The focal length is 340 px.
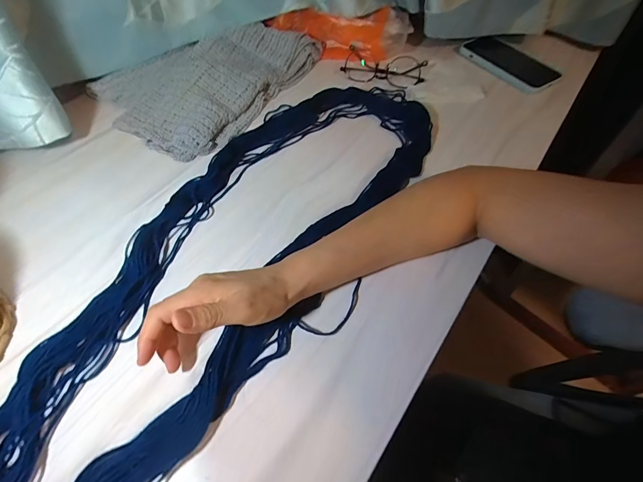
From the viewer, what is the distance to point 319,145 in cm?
47.4

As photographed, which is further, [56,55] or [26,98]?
[56,55]

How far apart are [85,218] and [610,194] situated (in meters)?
0.509

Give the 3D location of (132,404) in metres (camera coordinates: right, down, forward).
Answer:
(-0.155, 0.135, 0.284)

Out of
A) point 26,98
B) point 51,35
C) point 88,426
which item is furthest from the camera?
point 51,35

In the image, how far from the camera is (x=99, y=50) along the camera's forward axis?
1.685 feet

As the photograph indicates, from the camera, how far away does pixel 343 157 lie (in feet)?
1.512

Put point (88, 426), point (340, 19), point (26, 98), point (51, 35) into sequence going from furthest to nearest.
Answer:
1. point (340, 19)
2. point (51, 35)
3. point (26, 98)
4. point (88, 426)

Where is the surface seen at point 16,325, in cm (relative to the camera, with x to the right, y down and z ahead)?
(-28.7, 8.0, 32.5)

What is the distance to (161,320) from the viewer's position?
26.2cm

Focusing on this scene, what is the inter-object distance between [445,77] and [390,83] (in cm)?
9.9

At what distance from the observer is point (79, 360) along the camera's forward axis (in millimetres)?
301

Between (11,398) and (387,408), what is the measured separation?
12.13 inches

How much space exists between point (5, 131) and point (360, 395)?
494mm

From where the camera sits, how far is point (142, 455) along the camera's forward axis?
10.04 inches

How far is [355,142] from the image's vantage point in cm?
47.9

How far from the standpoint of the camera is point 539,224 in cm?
28.1

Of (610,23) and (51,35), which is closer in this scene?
(51,35)

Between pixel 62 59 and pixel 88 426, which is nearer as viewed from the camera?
pixel 88 426

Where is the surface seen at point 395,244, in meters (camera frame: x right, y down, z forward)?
(0.071, 0.003, 0.330)

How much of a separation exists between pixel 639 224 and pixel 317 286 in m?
0.241

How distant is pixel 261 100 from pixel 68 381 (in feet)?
1.364

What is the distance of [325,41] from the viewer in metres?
0.599
